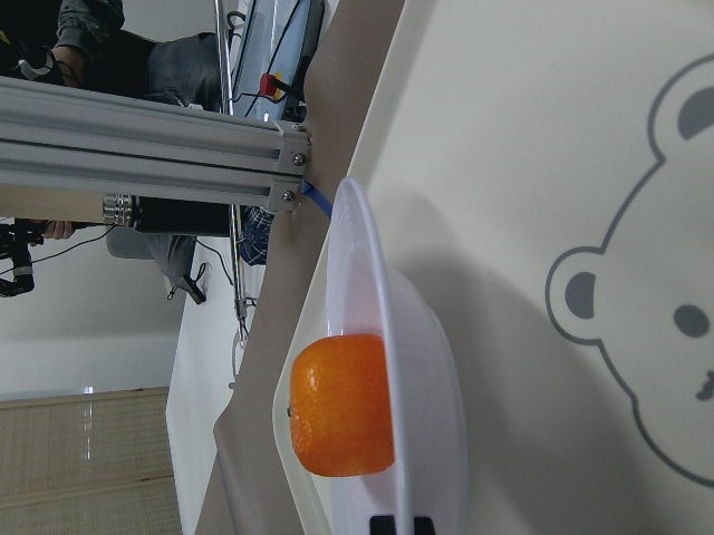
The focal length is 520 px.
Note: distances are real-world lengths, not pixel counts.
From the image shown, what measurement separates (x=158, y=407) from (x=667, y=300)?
2275 mm

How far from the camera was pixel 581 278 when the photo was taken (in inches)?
7.44

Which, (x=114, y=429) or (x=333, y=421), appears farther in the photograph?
(x=114, y=429)

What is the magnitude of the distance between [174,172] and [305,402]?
23.8 cm

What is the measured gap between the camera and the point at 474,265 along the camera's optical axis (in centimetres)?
23.9

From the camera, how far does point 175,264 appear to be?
128.0 centimetres

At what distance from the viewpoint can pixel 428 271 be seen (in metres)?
0.268

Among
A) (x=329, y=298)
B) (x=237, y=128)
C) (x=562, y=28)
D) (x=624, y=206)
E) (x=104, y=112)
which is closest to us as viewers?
(x=624, y=206)

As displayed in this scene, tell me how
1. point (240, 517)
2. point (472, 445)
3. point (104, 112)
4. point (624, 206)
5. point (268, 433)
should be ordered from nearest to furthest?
point (624, 206)
point (472, 445)
point (104, 112)
point (268, 433)
point (240, 517)

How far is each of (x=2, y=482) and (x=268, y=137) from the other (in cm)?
192.3

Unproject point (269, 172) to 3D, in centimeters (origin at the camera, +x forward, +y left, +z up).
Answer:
(40.4, 7.0, 7.3)

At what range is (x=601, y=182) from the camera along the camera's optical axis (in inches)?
7.22

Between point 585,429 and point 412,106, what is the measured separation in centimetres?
18.7

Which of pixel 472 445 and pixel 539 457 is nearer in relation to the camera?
pixel 539 457

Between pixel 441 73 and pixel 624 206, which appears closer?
pixel 624 206

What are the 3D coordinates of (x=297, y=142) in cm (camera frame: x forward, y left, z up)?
(39.5, 4.7, 9.5)

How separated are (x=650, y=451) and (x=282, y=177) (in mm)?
315

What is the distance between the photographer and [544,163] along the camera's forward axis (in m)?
0.205

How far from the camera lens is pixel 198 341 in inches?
46.33

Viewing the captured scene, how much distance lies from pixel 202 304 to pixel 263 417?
0.714 meters

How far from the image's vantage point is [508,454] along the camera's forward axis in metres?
0.217

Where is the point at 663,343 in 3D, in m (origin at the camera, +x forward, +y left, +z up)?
(0.163, -0.096, -0.025)

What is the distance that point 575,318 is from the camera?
191 millimetres
